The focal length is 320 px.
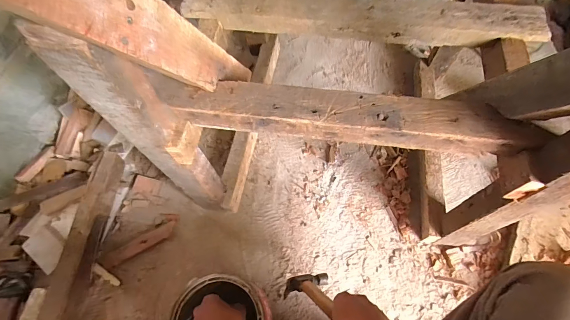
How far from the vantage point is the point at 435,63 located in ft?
2.67

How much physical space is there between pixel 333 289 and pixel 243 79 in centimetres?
46.2

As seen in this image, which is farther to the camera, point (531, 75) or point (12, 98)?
point (12, 98)

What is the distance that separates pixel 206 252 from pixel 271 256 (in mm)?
141

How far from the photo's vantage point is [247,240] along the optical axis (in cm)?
71.0

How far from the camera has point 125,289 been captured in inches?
27.30

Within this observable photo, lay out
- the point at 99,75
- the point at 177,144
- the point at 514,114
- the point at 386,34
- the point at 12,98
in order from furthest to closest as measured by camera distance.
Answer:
the point at 12,98 → the point at 386,34 → the point at 177,144 → the point at 514,114 → the point at 99,75

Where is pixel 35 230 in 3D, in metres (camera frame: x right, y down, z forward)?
(-0.552, 0.158, 0.738)

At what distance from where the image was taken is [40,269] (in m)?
0.71

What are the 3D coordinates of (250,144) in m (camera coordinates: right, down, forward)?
(-0.083, -0.036, 0.775)

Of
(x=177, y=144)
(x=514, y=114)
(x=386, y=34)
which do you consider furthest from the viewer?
(x=386, y=34)

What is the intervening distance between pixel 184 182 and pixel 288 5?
0.34 metres

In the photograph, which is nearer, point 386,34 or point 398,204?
point 386,34

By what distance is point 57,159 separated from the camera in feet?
2.60

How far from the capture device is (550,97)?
12.03 inches

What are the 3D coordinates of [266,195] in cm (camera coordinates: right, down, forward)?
(-4.2, 8.5, 75.5)

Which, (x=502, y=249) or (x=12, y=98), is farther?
(x=12, y=98)

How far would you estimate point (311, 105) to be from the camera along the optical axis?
424 mm

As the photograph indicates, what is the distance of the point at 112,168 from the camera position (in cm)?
73.3

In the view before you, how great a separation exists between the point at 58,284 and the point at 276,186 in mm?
466

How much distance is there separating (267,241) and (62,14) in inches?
22.68

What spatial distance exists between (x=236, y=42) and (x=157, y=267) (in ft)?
2.22

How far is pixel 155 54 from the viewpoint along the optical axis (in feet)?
1.02
